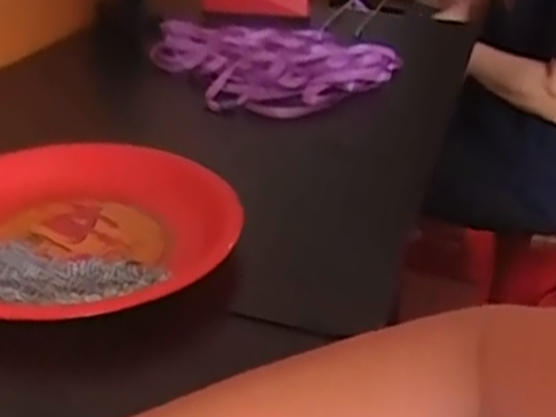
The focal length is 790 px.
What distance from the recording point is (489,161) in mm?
1173

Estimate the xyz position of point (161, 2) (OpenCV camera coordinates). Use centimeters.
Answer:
(-16.0, -28.4, 108.7)

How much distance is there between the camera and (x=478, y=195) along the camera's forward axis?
121.0cm

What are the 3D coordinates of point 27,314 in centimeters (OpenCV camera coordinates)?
(-14.3, 6.1, 45.0)

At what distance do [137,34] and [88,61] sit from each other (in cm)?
11.3

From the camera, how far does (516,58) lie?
1.068m

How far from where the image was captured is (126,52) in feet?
3.595

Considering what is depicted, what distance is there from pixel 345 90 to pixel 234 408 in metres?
0.593

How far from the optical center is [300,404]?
30.2 centimetres

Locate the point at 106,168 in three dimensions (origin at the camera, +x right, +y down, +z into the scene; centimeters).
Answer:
(-13.4, -3.1, 61.5)

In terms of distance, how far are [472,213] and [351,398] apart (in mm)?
984

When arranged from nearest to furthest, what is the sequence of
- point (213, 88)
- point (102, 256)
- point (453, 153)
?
point (102, 256)
point (213, 88)
point (453, 153)

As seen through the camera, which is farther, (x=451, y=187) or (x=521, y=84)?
(x=451, y=187)

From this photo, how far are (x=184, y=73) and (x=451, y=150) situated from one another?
0.477m

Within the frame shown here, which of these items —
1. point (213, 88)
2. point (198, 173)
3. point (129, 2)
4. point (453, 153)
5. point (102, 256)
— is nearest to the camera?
point (102, 256)

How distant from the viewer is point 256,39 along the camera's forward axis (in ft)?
3.064

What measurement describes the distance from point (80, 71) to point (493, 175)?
2.054ft

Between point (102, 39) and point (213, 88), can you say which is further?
point (102, 39)

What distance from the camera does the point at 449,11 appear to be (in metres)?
1.567

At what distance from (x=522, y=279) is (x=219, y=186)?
898 millimetres

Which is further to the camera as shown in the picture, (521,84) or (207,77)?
(521,84)

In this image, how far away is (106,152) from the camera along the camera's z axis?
616 millimetres

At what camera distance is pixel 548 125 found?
1.074 m
